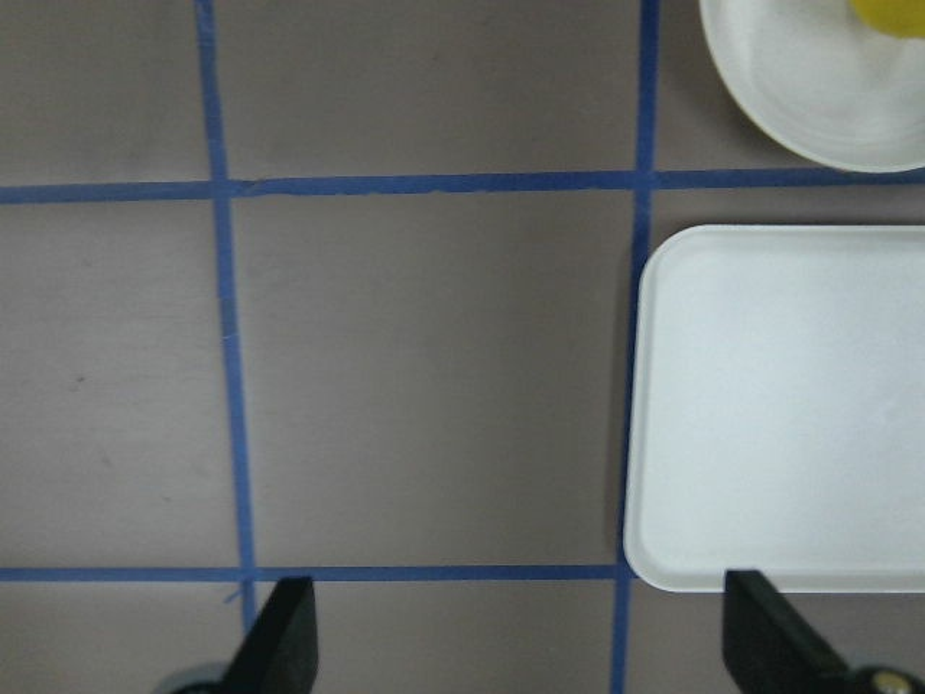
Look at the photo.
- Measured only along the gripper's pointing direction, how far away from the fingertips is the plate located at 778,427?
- 24.3cm
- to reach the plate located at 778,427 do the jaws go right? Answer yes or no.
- yes
